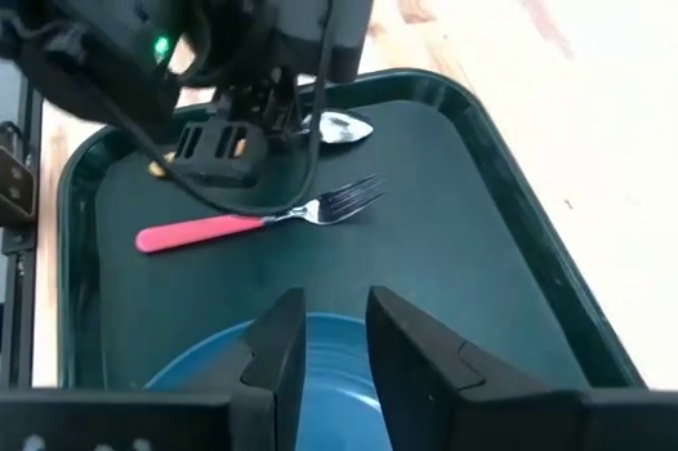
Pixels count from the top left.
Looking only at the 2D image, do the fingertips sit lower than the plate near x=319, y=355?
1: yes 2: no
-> 2
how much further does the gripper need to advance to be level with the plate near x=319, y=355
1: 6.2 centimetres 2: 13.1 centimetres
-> 2
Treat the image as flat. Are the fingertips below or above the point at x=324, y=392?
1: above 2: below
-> 1
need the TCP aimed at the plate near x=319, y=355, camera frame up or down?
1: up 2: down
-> 2
